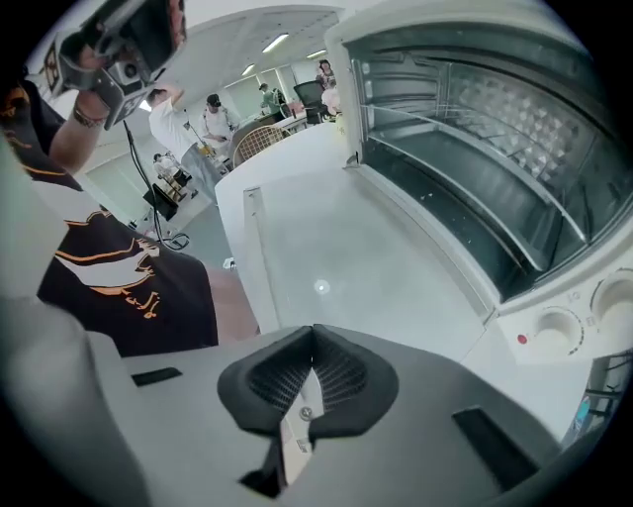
Q1. Out of pixel [346, 185] and pixel [417, 277], which is closer in?
A1. pixel [417, 277]

Q2. please estimate depth for pixel [382, 206]
Report lengths in millimeters.
A2. ~229 millimeters

Q3. Of pixel [389, 140] and pixel [374, 174], which sits deeper in the scene?
A3. pixel [374, 174]

Q4. How far does pixel [275, 247] lie from the point of view of this shot in millimeters?
A4. ~253 millimeters

Q5. Looking at this photo, what's the depth of pixel [273, 257] in millimeters?
A5. ~243 millimeters

